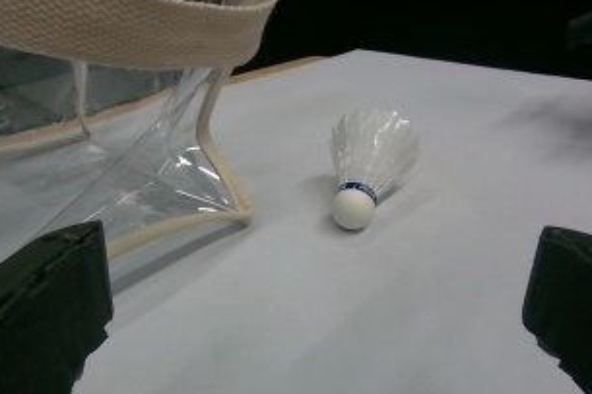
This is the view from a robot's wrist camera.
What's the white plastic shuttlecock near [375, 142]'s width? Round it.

5 cm, roughly.

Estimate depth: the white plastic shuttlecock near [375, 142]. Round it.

Close to 27 cm.

